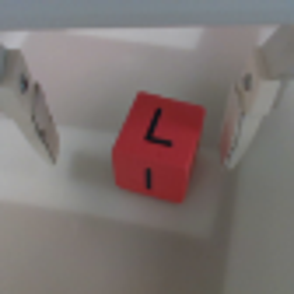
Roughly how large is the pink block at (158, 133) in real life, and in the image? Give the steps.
True size ≈ 4.6 cm
Opposite edges: (143, 194), (167, 99)
Apparent size = sqrt((167 - 143)^2 + (194 - 99)^2) = 98 px
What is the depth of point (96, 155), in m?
0.19
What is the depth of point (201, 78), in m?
0.22
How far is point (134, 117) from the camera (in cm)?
16.6
